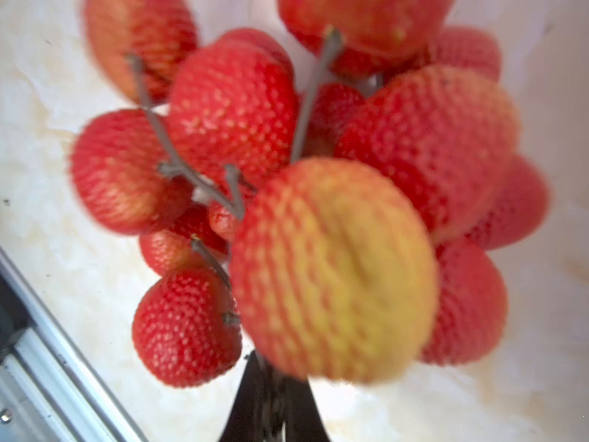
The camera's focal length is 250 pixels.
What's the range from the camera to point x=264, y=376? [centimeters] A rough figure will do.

8

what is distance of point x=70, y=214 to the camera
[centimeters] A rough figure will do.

14

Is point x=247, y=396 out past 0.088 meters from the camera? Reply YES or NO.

NO

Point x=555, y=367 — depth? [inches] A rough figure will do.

5

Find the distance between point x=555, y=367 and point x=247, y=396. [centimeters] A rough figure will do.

13

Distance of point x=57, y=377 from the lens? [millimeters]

155

